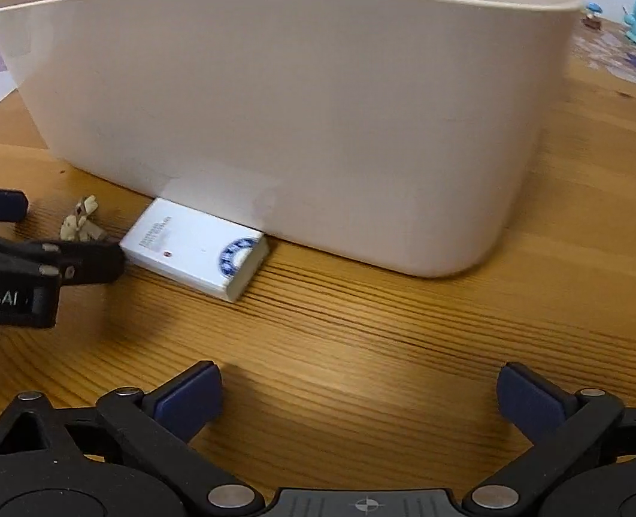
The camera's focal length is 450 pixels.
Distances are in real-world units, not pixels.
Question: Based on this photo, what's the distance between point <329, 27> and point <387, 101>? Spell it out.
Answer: one inch

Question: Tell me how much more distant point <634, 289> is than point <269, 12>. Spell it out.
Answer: three inches

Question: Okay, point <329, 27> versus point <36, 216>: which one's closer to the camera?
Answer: point <329, 27>

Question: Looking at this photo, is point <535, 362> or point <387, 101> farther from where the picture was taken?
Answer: point <535, 362>

